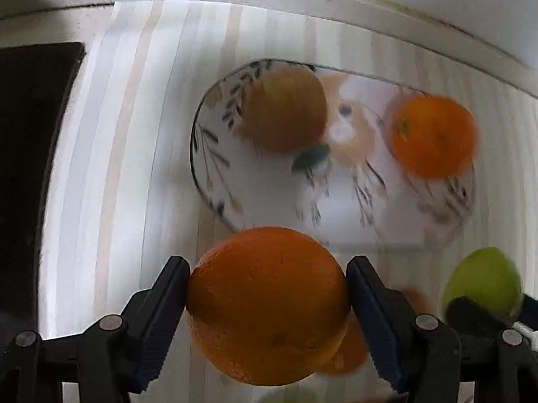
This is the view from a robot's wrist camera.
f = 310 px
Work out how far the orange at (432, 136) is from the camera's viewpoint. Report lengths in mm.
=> 218 mm.
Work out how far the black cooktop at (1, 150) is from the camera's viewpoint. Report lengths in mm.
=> 215 mm.
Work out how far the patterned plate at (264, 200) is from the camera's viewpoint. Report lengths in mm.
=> 245 mm.
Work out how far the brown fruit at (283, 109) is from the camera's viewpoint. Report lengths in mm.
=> 210 mm.
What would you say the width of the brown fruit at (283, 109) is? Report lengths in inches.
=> 2.5 in.
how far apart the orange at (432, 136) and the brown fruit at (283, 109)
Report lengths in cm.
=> 12.1 cm.
